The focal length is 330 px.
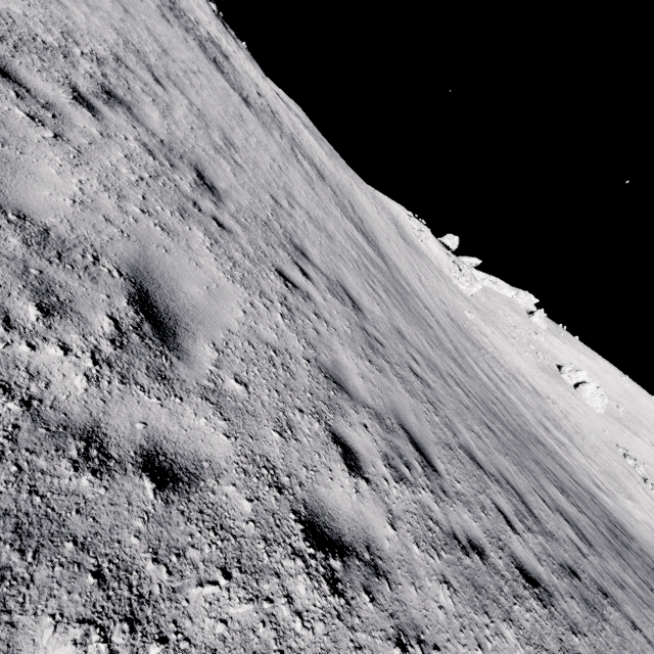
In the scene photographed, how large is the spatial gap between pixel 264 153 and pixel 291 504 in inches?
466

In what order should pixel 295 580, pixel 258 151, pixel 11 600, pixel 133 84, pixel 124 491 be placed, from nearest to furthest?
pixel 11 600
pixel 124 491
pixel 295 580
pixel 133 84
pixel 258 151

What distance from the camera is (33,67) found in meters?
4.10

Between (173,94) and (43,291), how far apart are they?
8070mm

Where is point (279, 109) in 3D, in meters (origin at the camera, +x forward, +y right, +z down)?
(23.78, -3.46, -15.79)

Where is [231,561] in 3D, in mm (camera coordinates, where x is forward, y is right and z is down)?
(1916, -560, 1374)

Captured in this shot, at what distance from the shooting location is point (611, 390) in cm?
5406

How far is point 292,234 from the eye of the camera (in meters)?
8.05

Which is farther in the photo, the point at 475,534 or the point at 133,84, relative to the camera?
the point at 133,84

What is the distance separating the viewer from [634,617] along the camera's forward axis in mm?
7227

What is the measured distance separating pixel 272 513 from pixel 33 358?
180 cm

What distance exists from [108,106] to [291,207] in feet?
17.2

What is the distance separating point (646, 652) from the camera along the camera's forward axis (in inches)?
244

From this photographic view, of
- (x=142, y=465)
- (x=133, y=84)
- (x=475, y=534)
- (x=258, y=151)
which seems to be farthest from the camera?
(x=258, y=151)

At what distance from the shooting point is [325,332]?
5.37 metres

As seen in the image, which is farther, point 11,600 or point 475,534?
point 475,534

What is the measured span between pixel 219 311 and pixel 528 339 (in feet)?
192

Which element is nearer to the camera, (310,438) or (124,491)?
(124,491)

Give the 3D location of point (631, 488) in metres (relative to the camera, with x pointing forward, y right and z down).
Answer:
(31.55, 29.33, 15.63)

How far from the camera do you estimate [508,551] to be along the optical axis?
4.85 meters

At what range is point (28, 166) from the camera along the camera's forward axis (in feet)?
9.46

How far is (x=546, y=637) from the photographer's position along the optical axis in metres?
3.93

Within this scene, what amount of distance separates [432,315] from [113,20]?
60.3 ft
